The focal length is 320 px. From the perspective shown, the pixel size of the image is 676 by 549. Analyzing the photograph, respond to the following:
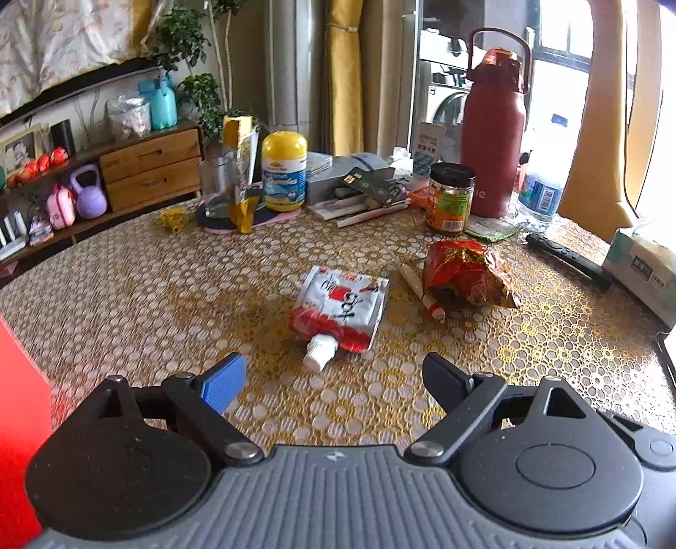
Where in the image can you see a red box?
(21, 406)

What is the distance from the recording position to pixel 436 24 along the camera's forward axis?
43.22 inches

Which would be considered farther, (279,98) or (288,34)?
(279,98)

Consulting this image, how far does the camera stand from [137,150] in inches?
43.71

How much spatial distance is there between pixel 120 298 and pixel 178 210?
0.671 feet

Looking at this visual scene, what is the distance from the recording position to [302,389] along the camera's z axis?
0.22 meters

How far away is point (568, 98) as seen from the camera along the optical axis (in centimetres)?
161.2

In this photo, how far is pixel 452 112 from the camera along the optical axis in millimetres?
1553

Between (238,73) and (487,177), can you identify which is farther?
(238,73)

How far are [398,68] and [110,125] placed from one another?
137.7 centimetres

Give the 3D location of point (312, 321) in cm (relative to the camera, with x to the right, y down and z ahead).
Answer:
(-1.8, 3.0, 23.9)

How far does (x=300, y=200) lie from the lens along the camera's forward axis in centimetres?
42.8

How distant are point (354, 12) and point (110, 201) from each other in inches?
56.08

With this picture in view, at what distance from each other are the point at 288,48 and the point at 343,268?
4.508 feet

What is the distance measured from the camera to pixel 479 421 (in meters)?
0.07

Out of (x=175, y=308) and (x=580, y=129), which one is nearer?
(x=175, y=308)

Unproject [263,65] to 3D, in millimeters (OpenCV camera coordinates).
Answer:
(-372, -1113, 1321)

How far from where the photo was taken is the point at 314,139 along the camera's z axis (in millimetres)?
1480
